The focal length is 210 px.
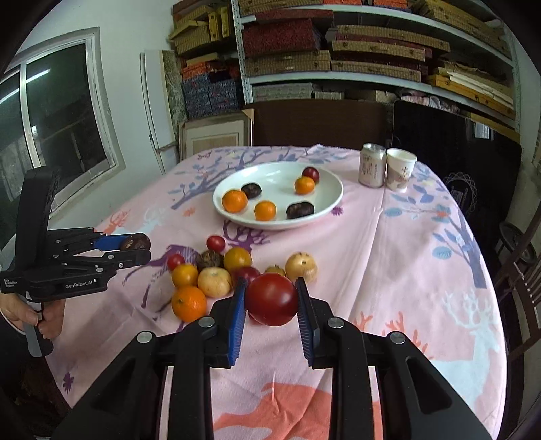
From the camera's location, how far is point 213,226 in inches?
14.63

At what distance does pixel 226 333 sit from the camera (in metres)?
0.070

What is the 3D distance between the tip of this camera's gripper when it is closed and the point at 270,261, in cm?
16.5

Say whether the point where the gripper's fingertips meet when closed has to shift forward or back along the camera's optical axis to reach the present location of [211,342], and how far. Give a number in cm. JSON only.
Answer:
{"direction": "back", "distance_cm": 6.3}

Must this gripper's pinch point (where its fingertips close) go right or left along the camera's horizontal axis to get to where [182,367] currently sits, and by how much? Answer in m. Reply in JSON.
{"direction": "left", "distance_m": 0.028}

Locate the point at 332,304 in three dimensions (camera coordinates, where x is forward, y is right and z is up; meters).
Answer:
(0.227, 0.071, -0.087)

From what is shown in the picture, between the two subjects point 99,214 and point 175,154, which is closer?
point 99,214

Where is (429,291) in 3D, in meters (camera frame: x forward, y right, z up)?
(0.205, 0.206, -0.079)

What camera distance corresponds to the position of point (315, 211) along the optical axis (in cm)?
37.0

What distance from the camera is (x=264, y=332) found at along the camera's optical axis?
21.2 cm

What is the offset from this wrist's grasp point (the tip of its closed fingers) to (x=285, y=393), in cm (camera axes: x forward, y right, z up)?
(2.4, 1.2, -11.8)

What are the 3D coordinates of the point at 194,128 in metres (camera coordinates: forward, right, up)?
(1.347, -0.577, 0.763)

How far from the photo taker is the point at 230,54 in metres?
1.357

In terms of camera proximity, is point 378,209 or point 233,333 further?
point 378,209

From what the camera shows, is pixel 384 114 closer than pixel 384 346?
No

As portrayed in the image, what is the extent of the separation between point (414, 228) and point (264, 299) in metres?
0.320

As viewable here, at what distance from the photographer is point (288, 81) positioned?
3.493 ft

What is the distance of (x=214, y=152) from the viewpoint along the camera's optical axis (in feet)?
2.413

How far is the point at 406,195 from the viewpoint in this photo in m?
0.385

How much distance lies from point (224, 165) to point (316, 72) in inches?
34.14

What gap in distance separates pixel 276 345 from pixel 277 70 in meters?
1.327

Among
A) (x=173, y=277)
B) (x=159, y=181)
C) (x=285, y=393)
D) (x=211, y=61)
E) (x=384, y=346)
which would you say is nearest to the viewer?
(x=384, y=346)

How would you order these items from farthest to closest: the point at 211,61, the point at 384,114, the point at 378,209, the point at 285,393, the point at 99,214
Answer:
the point at 211,61 → the point at 99,214 → the point at 384,114 → the point at 378,209 → the point at 285,393

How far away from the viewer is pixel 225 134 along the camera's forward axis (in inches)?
50.60

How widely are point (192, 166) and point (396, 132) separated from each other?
989 mm

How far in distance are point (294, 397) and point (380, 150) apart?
46.1 cm

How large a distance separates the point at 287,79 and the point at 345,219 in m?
1.101
